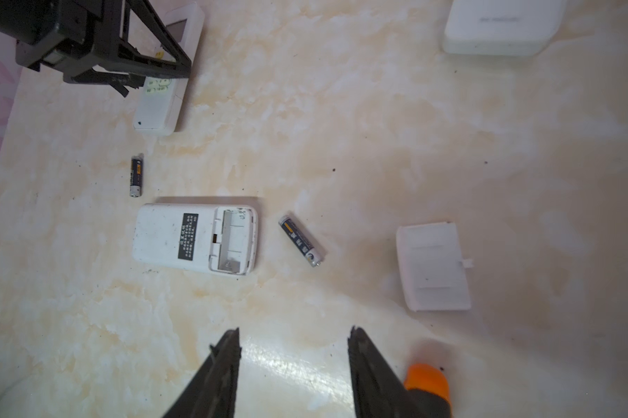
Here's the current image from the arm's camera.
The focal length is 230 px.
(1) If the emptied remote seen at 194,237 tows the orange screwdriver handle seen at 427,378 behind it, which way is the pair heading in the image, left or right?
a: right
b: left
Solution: b
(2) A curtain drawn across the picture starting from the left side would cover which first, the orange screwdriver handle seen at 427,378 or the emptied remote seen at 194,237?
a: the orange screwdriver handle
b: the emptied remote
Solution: b
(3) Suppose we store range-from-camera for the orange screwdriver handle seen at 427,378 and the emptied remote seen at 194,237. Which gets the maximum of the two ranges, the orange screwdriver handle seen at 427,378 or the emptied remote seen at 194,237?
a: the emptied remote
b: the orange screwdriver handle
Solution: a
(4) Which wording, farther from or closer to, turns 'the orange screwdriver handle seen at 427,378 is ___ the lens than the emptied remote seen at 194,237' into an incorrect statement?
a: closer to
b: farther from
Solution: b
